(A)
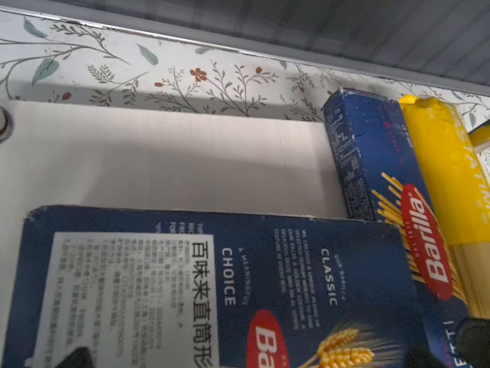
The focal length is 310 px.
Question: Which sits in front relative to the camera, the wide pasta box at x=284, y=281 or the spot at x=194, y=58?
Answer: The wide pasta box at x=284, y=281.

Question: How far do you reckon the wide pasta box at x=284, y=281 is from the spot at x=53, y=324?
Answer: 9.7 centimetres.

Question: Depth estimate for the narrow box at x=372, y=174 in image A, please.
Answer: 25.3 centimetres.

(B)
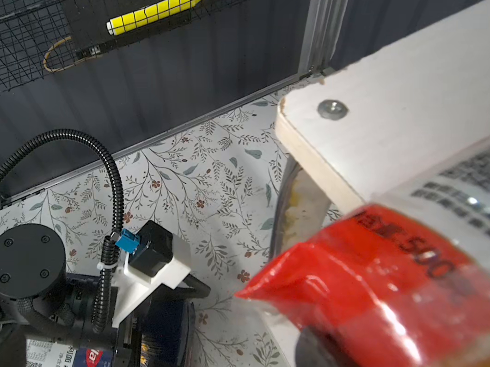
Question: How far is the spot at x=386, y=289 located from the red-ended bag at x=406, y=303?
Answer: 0.4 centimetres.

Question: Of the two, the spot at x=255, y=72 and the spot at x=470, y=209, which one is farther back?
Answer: The spot at x=255, y=72.

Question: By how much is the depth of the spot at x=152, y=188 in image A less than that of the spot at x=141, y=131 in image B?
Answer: 40.2 centimetres.

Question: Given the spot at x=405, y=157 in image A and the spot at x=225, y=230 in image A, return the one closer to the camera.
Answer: The spot at x=225, y=230 in image A.

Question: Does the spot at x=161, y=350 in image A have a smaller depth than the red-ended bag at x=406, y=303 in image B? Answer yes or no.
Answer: No.

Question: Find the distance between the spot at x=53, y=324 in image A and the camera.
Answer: 11.4 centimetres.

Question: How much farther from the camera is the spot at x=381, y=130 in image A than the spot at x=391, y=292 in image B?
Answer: 19.2 centimetres.

